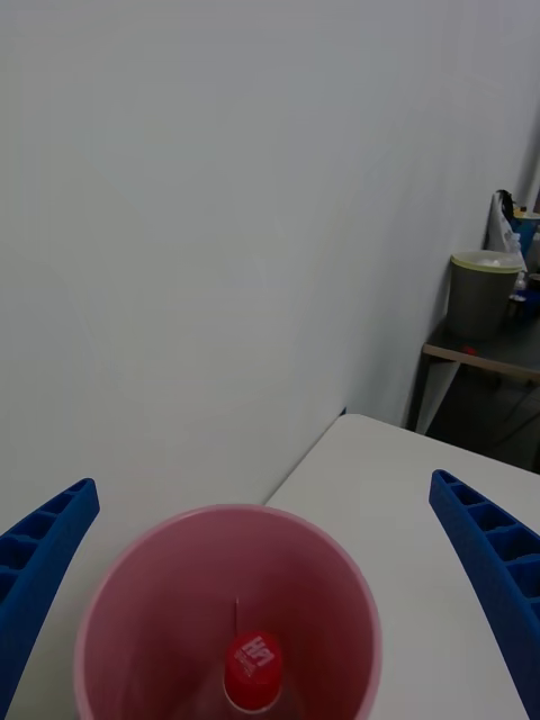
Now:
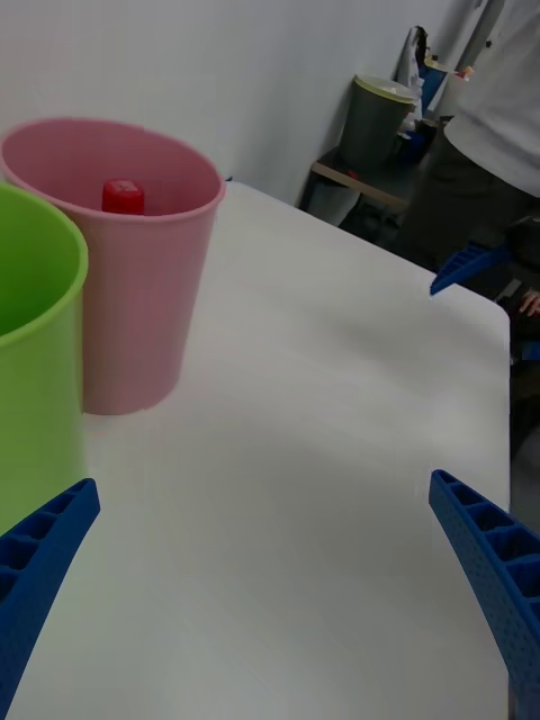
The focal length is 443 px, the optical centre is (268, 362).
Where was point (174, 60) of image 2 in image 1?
[280, 345]
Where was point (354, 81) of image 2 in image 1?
[452, 261]
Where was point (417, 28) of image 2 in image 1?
[500, 192]
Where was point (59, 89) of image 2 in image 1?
[165, 437]
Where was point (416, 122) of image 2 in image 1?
[525, 278]
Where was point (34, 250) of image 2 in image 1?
out of view
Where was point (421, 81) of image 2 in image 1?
[516, 236]
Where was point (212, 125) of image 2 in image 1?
[322, 375]
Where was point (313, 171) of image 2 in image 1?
[424, 353]
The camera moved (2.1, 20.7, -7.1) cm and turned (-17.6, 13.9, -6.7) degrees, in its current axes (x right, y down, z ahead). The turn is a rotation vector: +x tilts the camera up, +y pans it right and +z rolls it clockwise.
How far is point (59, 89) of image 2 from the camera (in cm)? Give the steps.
Same point in image 1: (165, 437)
Lens distortion: small
Without the rotation = (165, 437) rotated by (17.6, -13.9, 6.7) degrees = (41, 279)
Shift in y = 279 - 89 = 190 px
Pixels from centre = 279 - 362 = -83 px
Depth = (focal length · move down - pixels from centre · move ahead) / shift = (443 · 20.7 - (-83) · (-7.1)) / 190 = (9170.1 - 589.3) / 190 = 8580.8 / 190 = 45.2 cm
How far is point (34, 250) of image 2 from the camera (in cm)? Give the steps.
Same point in image 1: out of view, so can't triangulate
Estimated depth ≈ 28.7 cm
